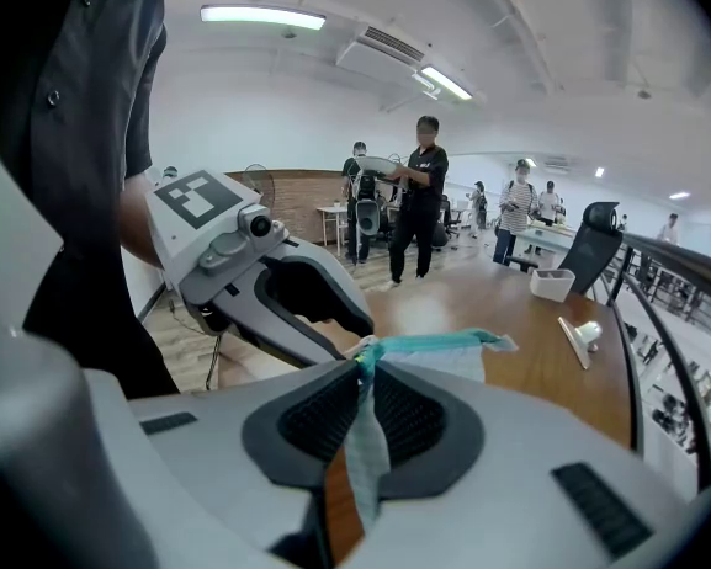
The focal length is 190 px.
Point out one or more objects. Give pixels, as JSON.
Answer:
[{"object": "fabric", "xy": [364, 456]}]

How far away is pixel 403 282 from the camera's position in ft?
7.150

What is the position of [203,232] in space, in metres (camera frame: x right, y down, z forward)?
(-0.102, -0.033, 0.102)

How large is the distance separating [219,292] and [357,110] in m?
3.988

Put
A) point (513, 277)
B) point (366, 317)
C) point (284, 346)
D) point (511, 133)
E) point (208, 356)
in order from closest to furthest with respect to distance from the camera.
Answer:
point (284, 346), point (366, 317), point (513, 277), point (208, 356), point (511, 133)

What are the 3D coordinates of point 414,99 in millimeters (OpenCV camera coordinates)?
(988, -3174, 2190)

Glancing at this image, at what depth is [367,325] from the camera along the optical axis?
0.146 m

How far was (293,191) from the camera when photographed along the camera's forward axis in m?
2.873

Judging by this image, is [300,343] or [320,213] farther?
[320,213]

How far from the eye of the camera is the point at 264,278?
5.29 inches

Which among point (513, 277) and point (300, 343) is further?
point (513, 277)

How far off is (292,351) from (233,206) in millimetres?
118

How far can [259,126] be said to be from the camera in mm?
2079

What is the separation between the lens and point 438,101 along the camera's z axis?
275.1 centimetres

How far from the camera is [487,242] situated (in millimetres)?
4060

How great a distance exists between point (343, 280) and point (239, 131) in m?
3.395

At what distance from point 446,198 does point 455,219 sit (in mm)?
766

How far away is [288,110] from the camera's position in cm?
212.6
